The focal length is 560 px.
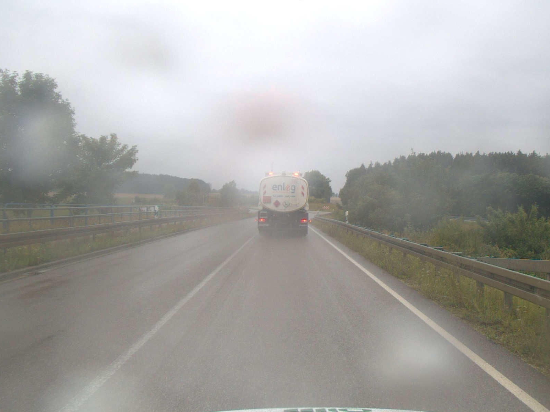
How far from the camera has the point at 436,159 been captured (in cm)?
3224

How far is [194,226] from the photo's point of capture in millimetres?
34240

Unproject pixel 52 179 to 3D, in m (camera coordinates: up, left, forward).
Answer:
(1.28, 11.33, 28.84)

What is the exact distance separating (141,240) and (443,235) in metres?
11.9

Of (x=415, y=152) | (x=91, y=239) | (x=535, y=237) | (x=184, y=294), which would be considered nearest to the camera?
(x=184, y=294)

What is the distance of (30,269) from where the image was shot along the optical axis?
12.3 m

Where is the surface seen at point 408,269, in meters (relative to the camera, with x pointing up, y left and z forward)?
(-1.40, -3.07, 12.64)

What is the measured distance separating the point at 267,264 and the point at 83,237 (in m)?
10.5

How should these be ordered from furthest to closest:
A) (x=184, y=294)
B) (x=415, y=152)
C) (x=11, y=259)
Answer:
(x=415, y=152) → (x=11, y=259) → (x=184, y=294)

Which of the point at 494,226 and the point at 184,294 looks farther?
the point at 494,226

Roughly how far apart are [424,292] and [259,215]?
56.4 ft

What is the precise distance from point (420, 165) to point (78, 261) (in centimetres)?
2287

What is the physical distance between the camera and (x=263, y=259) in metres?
26.2

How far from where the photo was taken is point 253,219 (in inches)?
1034

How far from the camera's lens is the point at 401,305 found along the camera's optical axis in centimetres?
851

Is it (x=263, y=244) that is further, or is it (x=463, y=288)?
(x=263, y=244)

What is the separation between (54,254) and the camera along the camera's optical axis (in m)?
14.2

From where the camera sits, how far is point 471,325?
712cm

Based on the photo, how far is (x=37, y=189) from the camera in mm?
27679

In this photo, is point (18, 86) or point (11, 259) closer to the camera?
point (11, 259)

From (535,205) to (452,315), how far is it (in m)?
16.3

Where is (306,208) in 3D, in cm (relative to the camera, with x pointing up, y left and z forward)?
(-10, -153, 2644)

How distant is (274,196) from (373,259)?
11.0 meters
